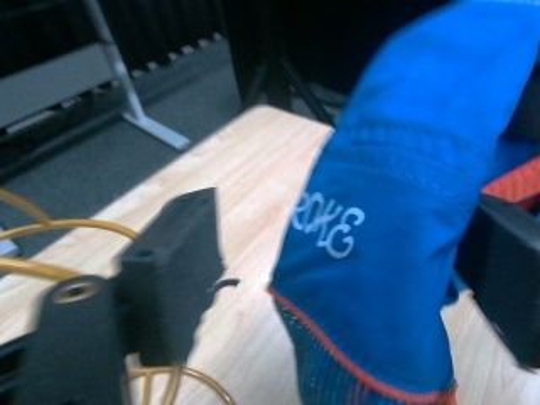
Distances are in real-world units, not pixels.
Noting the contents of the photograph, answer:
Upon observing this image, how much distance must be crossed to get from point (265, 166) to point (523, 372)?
372 millimetres

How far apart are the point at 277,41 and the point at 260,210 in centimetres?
114.1

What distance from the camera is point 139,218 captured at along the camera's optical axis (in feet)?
1.552

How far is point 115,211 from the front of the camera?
1.605ft

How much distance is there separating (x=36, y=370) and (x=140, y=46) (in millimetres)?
2404

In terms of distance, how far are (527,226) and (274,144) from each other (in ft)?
1.630

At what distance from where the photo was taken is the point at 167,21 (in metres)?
2.211

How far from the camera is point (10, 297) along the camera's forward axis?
411 mm

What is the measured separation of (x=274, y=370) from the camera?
31.5 cm

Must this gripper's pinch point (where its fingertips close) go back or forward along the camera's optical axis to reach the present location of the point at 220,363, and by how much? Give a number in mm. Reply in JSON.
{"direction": "forward", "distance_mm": 214}

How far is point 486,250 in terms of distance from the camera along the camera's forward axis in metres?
0.076

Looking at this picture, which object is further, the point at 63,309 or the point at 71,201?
the point at 71,201

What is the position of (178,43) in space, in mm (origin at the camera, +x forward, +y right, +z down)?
(2330, -564, -990)

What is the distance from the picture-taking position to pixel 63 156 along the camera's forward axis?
1.722m

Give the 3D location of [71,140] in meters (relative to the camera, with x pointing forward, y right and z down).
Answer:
(1.810, -0.927, -0.290)

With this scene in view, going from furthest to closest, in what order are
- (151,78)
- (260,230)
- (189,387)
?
(151,78) → (260,230) → (189,387)

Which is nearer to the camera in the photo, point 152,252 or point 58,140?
point 152,252

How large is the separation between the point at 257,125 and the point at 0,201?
1.397 m

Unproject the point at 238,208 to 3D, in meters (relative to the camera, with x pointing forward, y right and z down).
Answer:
(0.464, -0.038, 0.007)

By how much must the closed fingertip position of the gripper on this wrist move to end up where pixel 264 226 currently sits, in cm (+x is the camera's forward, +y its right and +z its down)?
(32.5, -2.6, 2.1)

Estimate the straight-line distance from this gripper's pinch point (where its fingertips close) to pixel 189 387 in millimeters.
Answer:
266

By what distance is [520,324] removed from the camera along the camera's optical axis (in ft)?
0.216

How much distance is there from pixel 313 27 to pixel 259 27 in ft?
0.682

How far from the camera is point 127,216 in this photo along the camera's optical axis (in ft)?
1.573

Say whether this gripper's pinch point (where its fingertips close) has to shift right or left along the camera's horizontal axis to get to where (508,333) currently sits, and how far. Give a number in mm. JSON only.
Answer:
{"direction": "right", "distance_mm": 28}

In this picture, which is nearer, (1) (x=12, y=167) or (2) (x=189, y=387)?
(2) (x=189, y=387)

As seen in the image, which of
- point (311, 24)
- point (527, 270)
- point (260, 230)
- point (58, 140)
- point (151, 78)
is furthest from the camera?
point (151, 78)
